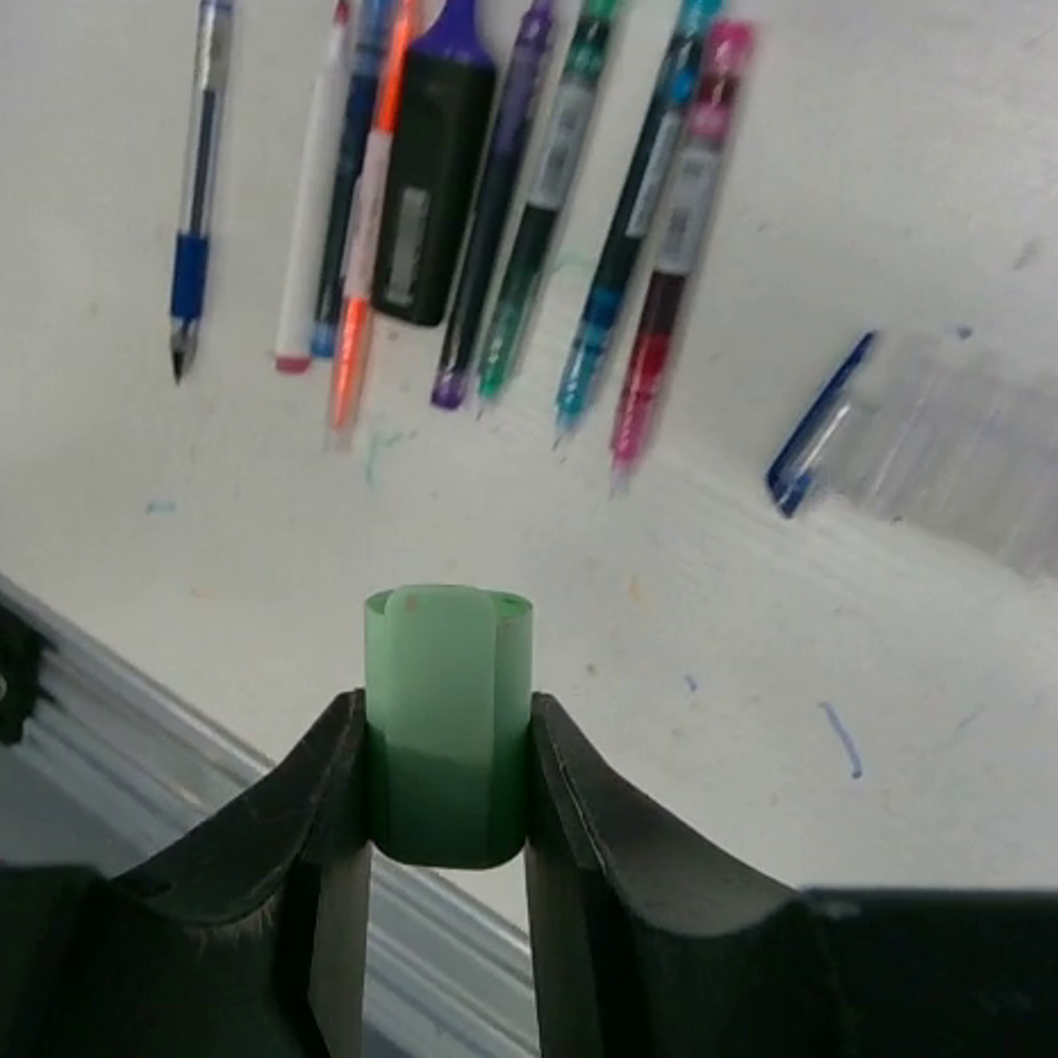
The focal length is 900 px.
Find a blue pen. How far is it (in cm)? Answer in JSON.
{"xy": [331, 296], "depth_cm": 28.8}
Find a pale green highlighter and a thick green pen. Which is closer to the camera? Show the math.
Pale green highlighter: at (447, 649), depth ≈ 12.5 cm
Thick green pen: at (579, 92), depth ≈ 23.2 cm
Depths: 12.5 < 23.2
Answer: pale green highlighter
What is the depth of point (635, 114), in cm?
23.4
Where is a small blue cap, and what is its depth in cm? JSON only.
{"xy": [695, 10], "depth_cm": 21.6}
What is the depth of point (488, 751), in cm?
12.6
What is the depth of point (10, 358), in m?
0.380
